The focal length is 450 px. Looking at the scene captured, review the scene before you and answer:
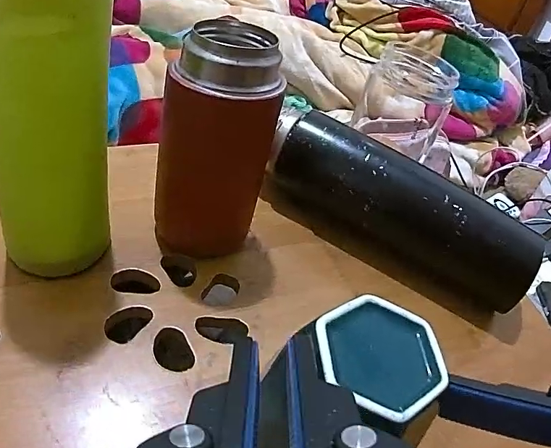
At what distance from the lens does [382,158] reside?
0.908 feet

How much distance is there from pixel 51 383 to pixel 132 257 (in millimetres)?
90

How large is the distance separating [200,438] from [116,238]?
198mm

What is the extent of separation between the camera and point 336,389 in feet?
0.321

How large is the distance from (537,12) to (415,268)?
1.240 metres

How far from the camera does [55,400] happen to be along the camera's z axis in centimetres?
17.2

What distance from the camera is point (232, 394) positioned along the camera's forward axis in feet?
0.295

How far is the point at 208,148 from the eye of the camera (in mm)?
206

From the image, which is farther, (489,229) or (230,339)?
(489,229)

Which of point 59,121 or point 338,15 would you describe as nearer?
point 59,121

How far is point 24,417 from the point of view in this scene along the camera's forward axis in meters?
0.161

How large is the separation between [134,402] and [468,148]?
2.483 feet

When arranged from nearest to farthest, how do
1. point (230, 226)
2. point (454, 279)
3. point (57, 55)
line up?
point (57, 55) → point (230, 226) → point (454, 279)

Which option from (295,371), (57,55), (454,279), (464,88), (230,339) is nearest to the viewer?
(295,371)

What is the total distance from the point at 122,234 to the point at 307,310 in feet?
0.386

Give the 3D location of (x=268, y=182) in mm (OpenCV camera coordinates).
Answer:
(-5, -31, 327)

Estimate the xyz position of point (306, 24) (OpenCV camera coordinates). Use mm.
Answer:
(61, -396, 821)

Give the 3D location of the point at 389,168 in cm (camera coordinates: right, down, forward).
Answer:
(7.1, -3.5, 27.3)

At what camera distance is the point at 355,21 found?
2.697 feet

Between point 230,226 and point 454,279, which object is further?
point 454,279

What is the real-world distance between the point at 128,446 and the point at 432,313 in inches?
7.82

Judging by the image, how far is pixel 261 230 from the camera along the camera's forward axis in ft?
0.947

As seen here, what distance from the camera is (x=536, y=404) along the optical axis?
0.120 meters
